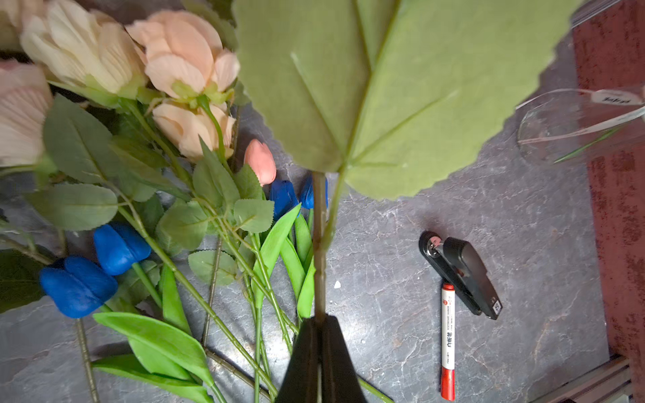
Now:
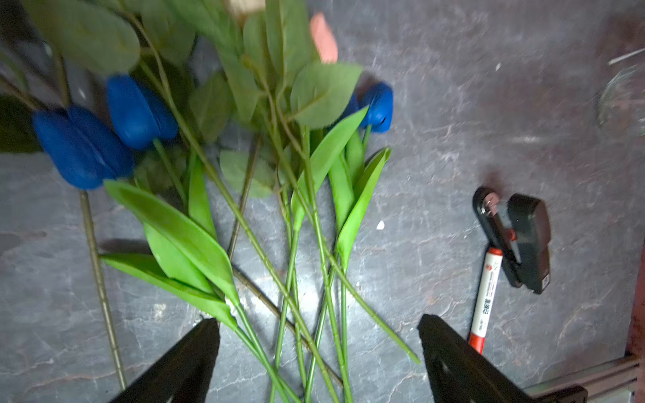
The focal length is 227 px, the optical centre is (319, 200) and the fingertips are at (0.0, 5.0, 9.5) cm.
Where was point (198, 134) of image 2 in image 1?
[167, 250]
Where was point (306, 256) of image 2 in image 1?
[273, 326]
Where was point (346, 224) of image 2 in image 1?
[301, 294]
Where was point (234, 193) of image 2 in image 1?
[204, 286]
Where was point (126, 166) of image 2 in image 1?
[111, 291]
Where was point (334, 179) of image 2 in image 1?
[286, 258]
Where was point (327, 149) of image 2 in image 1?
[273, 240]
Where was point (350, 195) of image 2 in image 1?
[301, 269]
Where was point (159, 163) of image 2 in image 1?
[137, 279]
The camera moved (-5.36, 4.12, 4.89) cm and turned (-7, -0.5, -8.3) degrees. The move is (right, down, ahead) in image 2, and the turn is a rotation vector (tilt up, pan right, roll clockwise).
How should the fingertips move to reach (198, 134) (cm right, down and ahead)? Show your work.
Same point in image 1: (167, 250)
Lens distortion: small, but non-square pixels can throw off triangulation
Depth by eye ≈ 16.7 cm
Right of the camera ≈ -8.9 cm
Down from the camera ≈ -4.5 cm
From the fingertips = (right, down, depth) - fingertips = (-8.9, -4.5, 16.7) - (0.0, 5.0, 9.5) = (-8.9, -9.5, 7.2) cm
Between the fingers? no
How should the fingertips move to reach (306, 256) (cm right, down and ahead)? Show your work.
Same point in image 1: (273, 326)
Lens distortion: small
Without the rotation = (273, 326) rotated by (7, 0.5, 8.3) degrees = (263, 285)
Shift in x = 263 - 306 = -43 px
Pixels from centre = 263 - 319 = -56 px
Depth = (focal length * move right - pixels from centre * move ahead) / shift = (227 * (-5.36) - (-56) * 4.89) / (-43) = (-1216.72 - (-273.84)) / (-43) = -942.88 / (-43) = 21.9 cm
Right of the camera ≈ -1.3 cm
Down from the camera ≈ 5.1 cm
From the fingertips = (right, down, depth) - fingertips = (-1.3, 5.1, 21.9) - (0.0, 5.0, 9.5) = (-1.3, 0.1, 12.4) cm
Between the fingers? no
